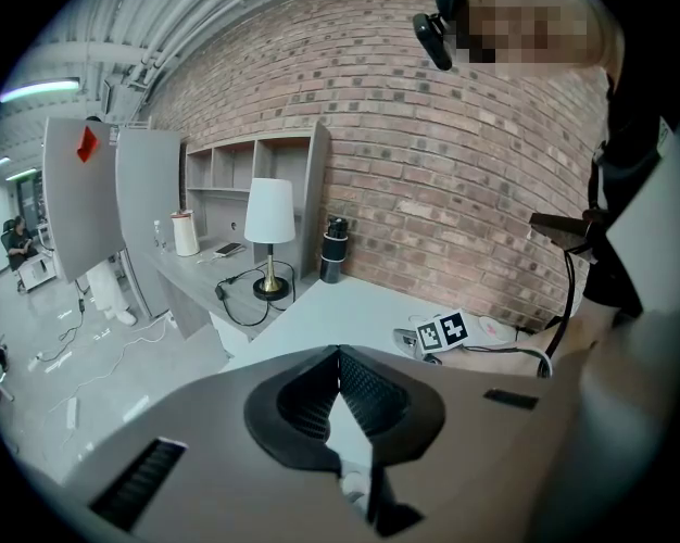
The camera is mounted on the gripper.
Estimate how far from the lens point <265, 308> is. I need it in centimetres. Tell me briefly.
It's 48.7 cm away.

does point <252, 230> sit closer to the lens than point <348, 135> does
Yes.

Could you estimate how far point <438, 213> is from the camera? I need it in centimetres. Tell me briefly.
That's 52.2 cm.

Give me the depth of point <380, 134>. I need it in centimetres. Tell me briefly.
Its depth is about 47.9 cm.

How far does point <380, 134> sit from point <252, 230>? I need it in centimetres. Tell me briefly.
My estimate is 55.1 cm.

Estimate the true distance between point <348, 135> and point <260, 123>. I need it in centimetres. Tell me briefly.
They're about 48.4 cm apart.

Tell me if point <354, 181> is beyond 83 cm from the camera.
No.

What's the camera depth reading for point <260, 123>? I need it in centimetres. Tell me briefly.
Somewhere near 59.0 cm.

